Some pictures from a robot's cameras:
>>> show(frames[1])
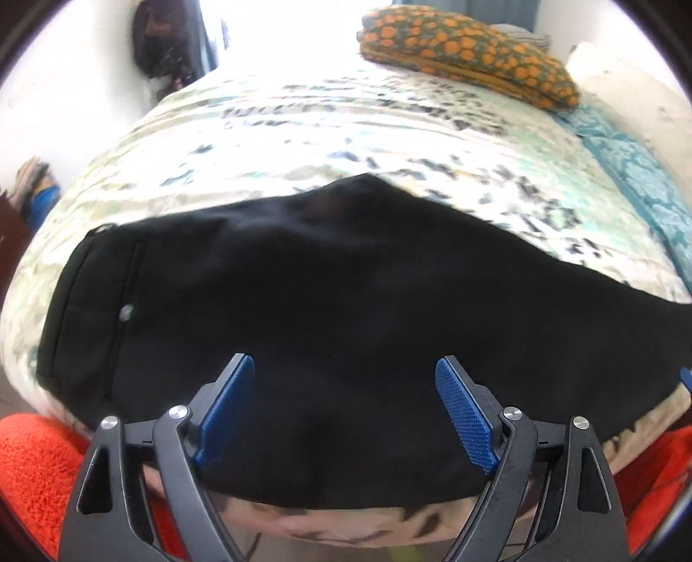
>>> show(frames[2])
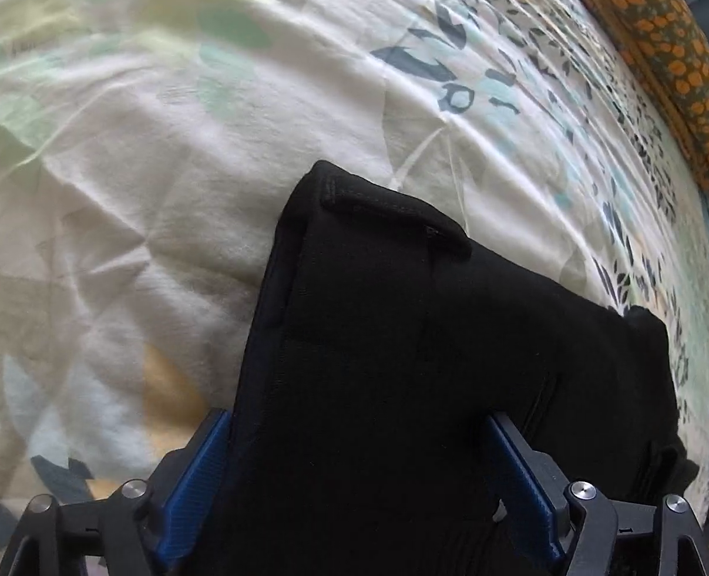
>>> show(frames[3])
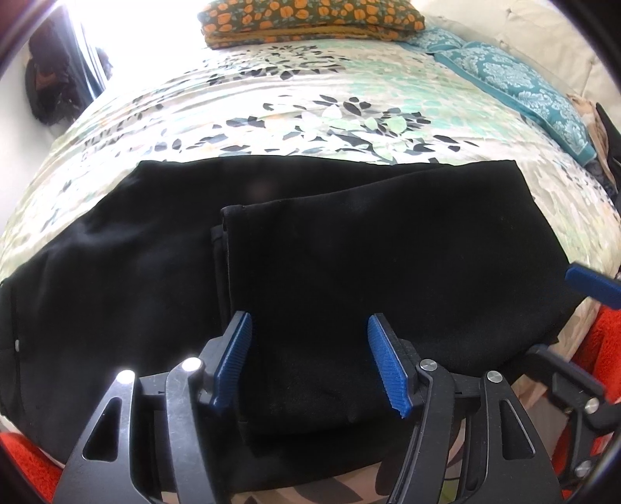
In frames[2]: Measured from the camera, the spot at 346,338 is 10.4 cm away.
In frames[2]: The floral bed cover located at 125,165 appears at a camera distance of 9.8 cm.
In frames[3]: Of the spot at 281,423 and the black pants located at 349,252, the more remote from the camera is the black pants located at 349,252.
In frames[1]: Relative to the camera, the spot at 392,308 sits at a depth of 18.0 cm.
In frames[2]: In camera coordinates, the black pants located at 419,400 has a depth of 10.9 cm.
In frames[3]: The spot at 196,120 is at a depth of 27.9 cm.
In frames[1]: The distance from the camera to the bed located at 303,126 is 37.5 cm.
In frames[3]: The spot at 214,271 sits 13.4 cm from the camera.
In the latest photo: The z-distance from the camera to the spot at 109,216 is 14.8 cm.
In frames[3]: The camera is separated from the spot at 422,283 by 12.4 cm.
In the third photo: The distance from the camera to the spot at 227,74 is 40.9 cm.
